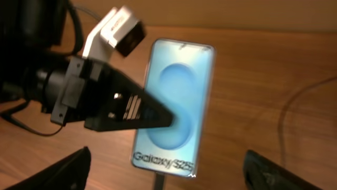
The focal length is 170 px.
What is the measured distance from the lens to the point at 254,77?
1.473 ft

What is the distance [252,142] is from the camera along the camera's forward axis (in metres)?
0.388

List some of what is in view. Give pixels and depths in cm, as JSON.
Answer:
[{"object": "phone", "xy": [179, 79], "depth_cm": 18.2}]

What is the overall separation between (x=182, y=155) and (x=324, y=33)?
542mm

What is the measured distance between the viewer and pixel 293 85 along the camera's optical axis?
41.7 centimetres

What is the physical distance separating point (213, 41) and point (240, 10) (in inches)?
4.26

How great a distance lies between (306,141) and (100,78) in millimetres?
433

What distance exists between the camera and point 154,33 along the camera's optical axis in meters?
0.595

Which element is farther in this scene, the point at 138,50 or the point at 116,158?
the point at 138,50

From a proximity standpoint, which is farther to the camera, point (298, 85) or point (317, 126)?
point (298, 85)

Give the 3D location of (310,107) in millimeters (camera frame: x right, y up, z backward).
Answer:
(330, -31, -389)

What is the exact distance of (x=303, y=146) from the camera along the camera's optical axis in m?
0.363

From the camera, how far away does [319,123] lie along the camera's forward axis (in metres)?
0.372

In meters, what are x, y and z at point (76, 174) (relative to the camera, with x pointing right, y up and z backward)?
(-0.043, -0.038, -0.080)

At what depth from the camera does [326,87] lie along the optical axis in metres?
0.399

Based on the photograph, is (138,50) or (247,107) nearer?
(247,107)

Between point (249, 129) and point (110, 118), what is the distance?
13.60 inches

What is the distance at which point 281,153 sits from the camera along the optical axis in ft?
1.202
